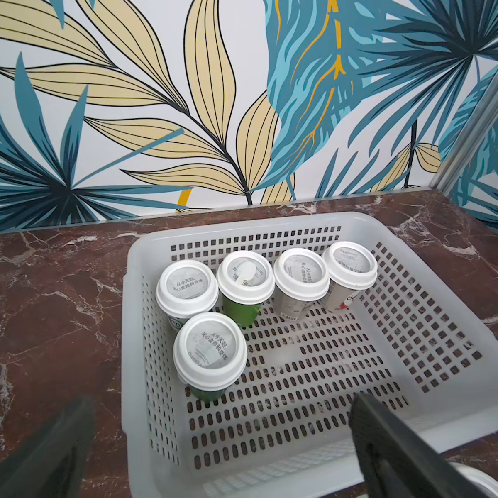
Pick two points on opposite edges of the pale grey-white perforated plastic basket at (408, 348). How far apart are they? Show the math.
Real span ~ 35.6 cm
Edges: (122, 373), (495, 339)
Apparent span = sqrt((495 - 122)**2 + (373 - 339)**2) = 375 px
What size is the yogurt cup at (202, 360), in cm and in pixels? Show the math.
Real span ~ 7.2 cm
Edges: (182, 381), (237, 325)
Apparent span = sqrt((237 - 182)**2 + (381 - 325)**2) = 78 px
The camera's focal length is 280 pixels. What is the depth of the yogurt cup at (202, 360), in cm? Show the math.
Distance from the camera = focal length * real span / apparent span = 280 * 7.2 / 78 = 25.8 cm
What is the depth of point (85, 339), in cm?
35.6
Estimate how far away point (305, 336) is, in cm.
37.5
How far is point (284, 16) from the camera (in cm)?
42.9
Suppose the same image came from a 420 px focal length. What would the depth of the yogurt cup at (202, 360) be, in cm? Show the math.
Distance from the camera = focal length * real span / apparent span = 420 * 7.2 / 78 = 38.8 cm
